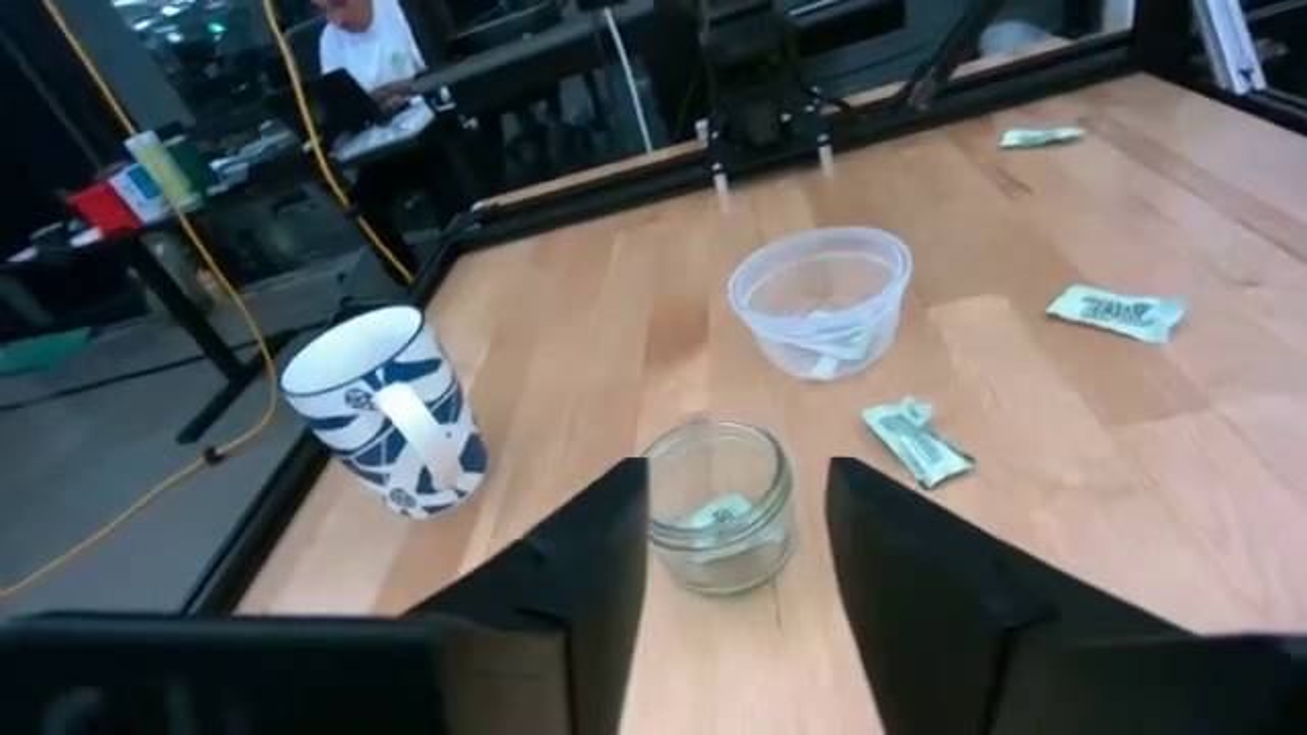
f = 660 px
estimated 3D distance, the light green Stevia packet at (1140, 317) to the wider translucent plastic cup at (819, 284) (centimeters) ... 17.5
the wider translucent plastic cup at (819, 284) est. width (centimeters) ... 9.3
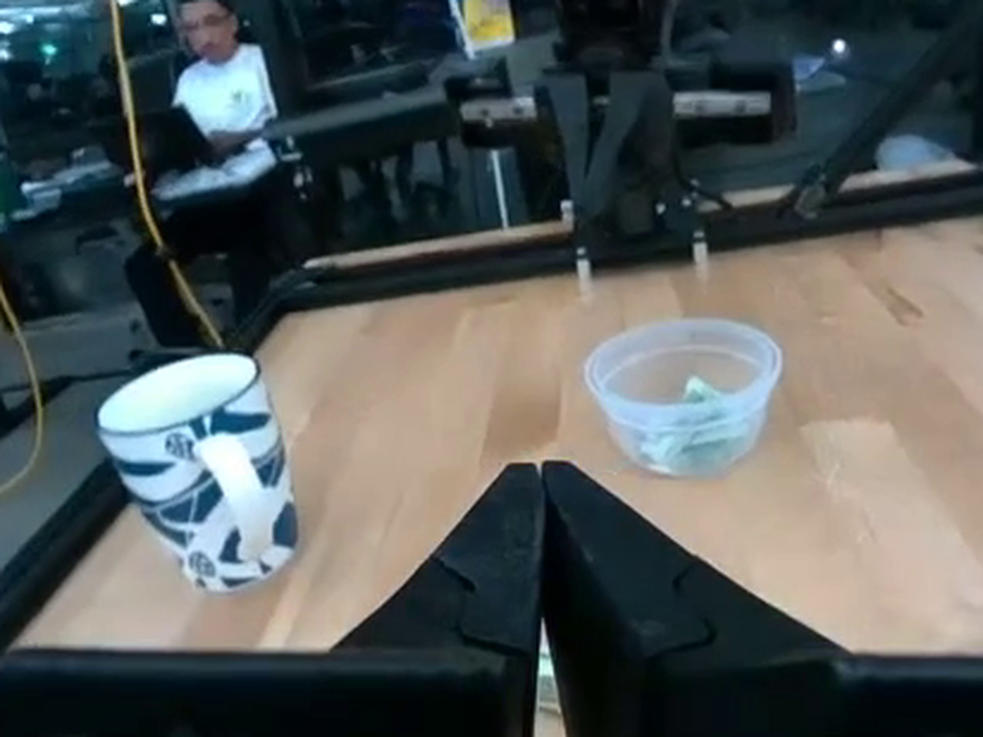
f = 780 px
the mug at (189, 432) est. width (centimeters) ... 7.5
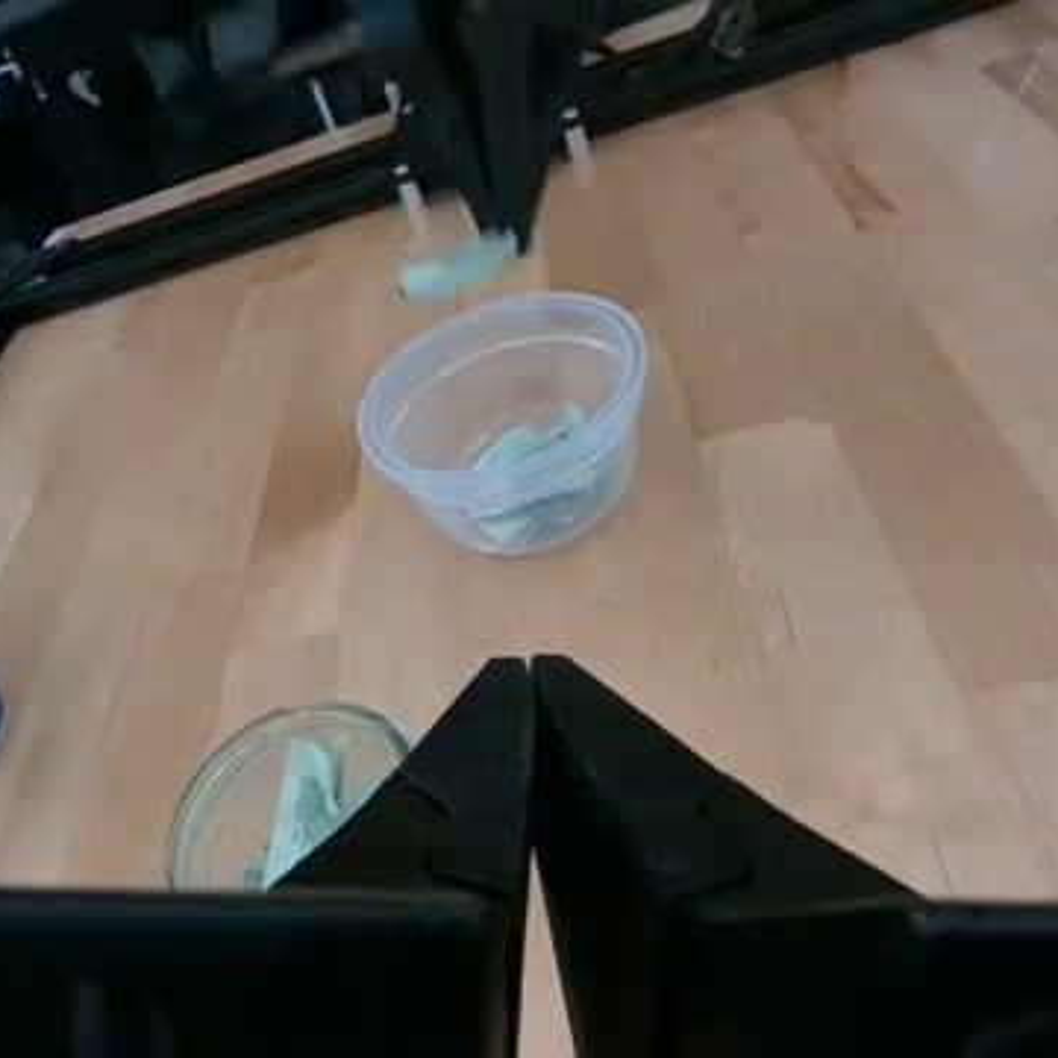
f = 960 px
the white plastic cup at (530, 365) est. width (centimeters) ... 9.6
